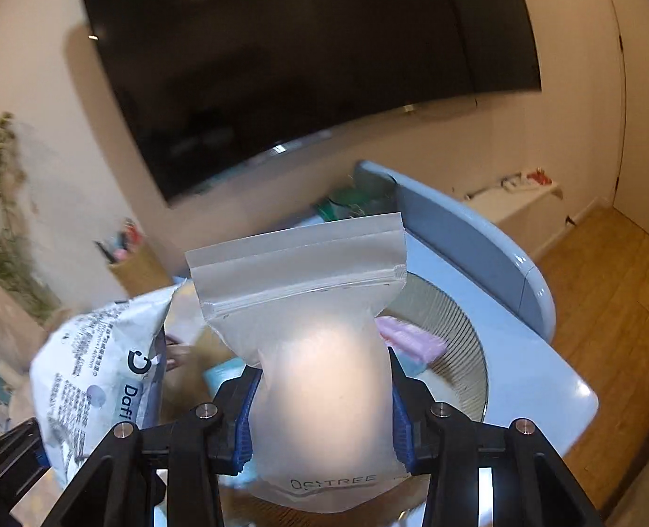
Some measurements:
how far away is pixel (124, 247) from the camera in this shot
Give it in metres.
Its depth is about 0.420 metres.

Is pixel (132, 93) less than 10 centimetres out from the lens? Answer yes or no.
No

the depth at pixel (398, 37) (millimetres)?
I'd estimate 377 millimetres.

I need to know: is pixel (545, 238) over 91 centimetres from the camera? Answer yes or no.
Yes

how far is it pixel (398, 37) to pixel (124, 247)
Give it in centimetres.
60.0 centimetres or so.

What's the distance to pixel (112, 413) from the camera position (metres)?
It's about 0.102 metres away.

